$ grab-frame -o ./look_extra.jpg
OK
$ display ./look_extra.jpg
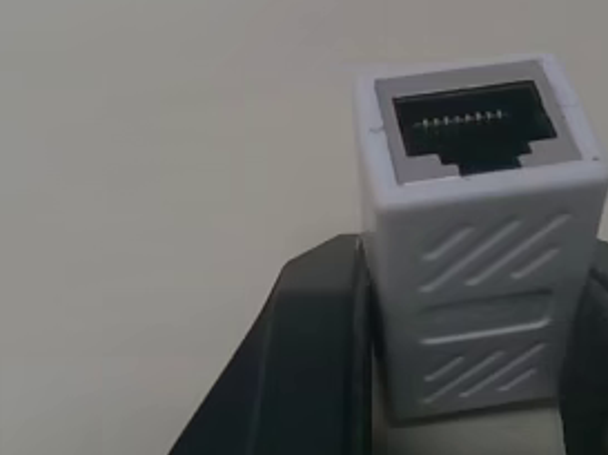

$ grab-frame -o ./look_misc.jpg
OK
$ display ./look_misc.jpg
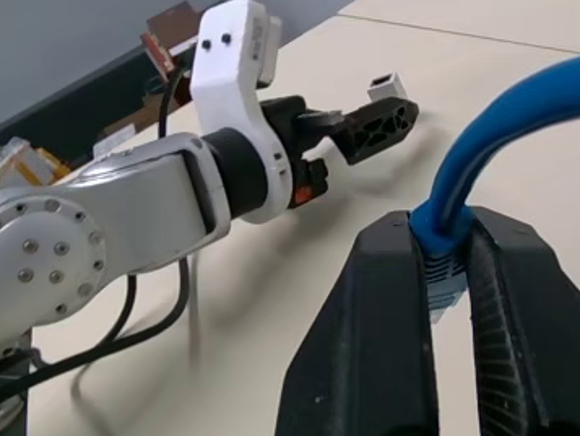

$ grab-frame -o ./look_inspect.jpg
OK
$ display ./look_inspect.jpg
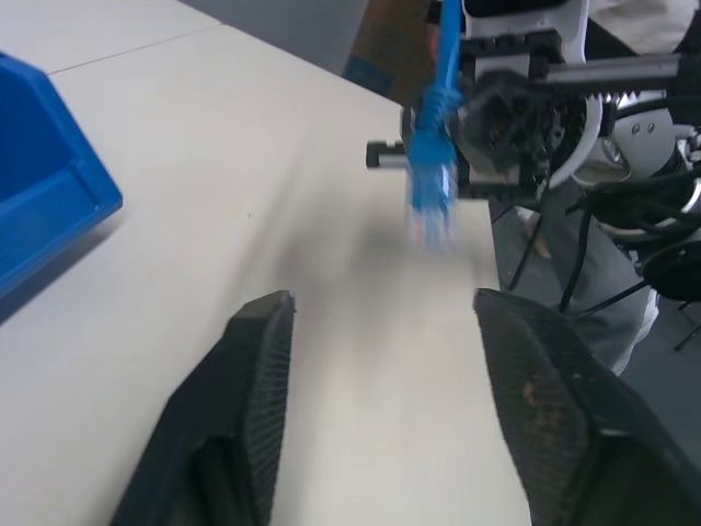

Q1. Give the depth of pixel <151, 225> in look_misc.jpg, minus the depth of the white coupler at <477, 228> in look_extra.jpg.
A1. 229 mm

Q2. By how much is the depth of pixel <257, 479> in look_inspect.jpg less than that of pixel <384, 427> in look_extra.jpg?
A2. 36 mm

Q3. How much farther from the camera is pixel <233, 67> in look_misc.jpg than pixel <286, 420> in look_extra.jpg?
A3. 266 mm

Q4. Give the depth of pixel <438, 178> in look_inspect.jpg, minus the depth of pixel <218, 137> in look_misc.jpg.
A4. -228 mm

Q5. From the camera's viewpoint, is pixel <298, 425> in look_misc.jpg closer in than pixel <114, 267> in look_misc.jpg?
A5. yep

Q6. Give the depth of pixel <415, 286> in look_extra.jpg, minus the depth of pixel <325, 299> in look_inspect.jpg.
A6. -183 mm

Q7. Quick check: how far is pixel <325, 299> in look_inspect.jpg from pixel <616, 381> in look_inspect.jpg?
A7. about 207 mm

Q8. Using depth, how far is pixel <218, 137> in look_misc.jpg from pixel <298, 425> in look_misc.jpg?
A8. about 280 mm

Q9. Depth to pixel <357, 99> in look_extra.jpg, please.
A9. about 84 mm

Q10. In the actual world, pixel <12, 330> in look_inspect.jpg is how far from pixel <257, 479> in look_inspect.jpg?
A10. about 170 mm

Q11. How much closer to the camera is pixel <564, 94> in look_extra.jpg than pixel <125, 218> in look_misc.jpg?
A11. 217 mm

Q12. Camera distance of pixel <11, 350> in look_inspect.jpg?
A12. about 172 mm

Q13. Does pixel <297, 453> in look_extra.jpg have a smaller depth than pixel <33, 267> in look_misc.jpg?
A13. yep

